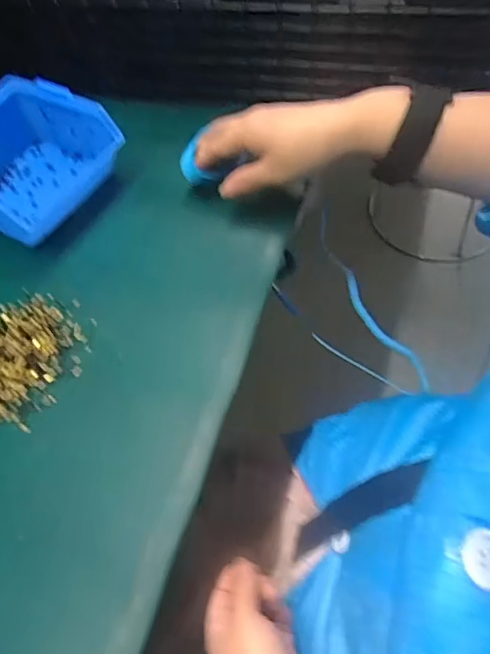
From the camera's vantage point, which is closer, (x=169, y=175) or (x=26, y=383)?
(x=26, y=383)

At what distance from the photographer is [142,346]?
37.2 cm

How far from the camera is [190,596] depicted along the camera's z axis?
488 mm

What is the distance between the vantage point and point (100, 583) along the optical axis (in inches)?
11.60

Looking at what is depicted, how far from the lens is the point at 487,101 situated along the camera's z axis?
336 millimetres

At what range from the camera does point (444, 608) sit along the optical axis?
0.602 feet

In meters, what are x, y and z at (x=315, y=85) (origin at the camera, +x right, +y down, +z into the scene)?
(0.063, -0.220, 0.464)

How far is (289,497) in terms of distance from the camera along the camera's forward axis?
50.0cm

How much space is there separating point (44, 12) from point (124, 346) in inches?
13.55

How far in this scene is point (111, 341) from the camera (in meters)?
0.377

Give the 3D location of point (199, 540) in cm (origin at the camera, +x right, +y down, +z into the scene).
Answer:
(-4.8, 22.2, 52.2)

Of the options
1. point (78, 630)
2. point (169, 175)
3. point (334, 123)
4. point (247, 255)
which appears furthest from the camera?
point (169, 175)

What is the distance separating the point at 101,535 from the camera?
30.8cm

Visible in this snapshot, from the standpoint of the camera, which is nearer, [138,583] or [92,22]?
[138,583]

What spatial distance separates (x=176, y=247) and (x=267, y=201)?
0.275ft

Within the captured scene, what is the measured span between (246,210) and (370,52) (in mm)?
169

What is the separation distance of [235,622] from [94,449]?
0.143 meters

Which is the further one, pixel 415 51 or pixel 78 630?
pixel 415 51

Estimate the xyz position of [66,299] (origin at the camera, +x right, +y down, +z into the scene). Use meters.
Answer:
(-0.142, -0.022, 0.401)

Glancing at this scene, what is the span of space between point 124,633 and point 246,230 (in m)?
0.291

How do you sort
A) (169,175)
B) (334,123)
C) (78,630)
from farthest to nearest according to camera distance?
(169,175), (334,123), (78,630)

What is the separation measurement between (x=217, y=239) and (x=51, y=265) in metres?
0.140

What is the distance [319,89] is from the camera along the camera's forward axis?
1.532ft
